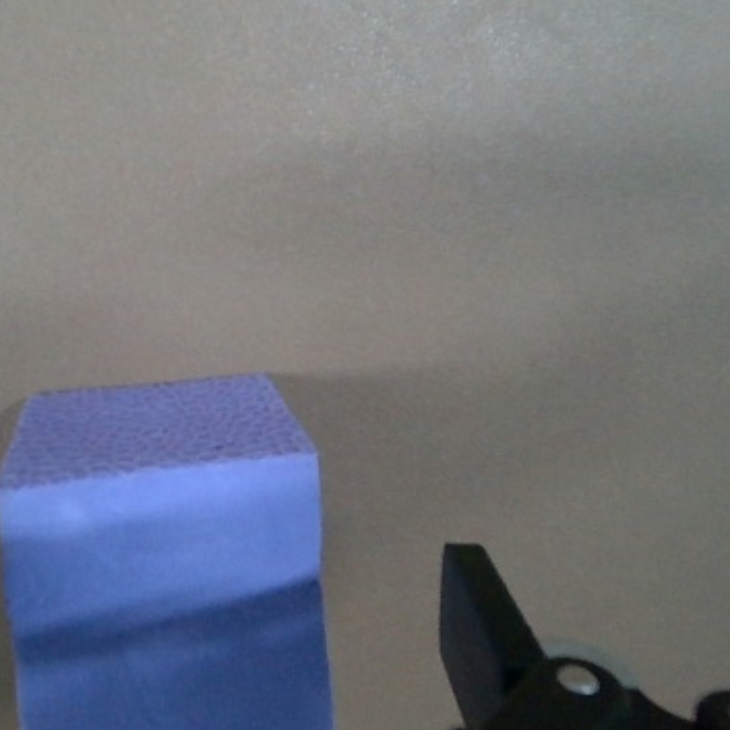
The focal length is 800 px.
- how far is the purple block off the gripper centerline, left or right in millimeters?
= 6 to the left
